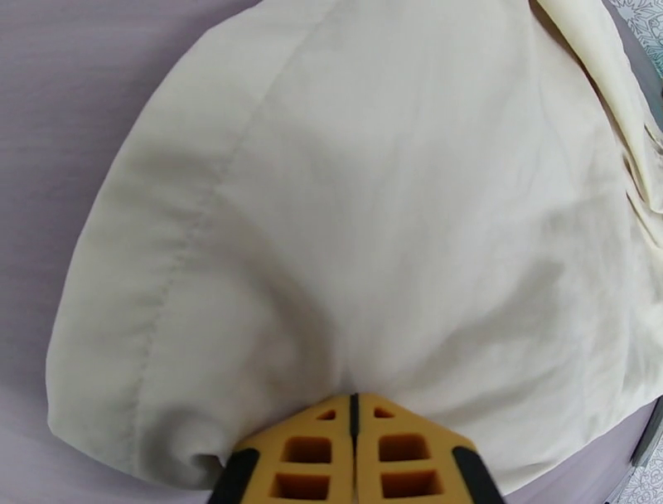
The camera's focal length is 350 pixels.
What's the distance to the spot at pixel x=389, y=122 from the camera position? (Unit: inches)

Approx. 3.8 inches.

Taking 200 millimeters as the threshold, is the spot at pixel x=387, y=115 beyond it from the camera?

Nope.

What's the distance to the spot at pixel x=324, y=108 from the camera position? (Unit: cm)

Approx. 8.7 centimeters.

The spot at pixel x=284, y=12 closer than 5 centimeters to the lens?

Nope.

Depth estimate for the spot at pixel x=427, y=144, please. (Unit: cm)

Approx. 10.2 centimeters.

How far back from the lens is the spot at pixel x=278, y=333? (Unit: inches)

Approx. 3.3 inches.

